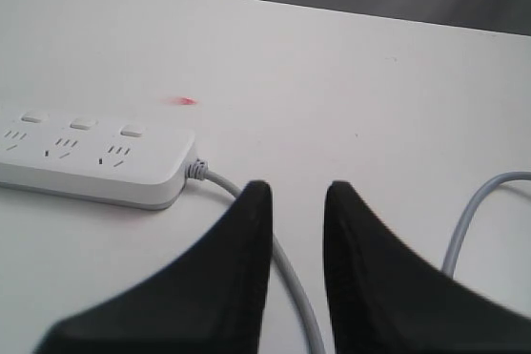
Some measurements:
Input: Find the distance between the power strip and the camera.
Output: 353 millimetres
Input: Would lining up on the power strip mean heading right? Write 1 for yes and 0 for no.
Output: 0
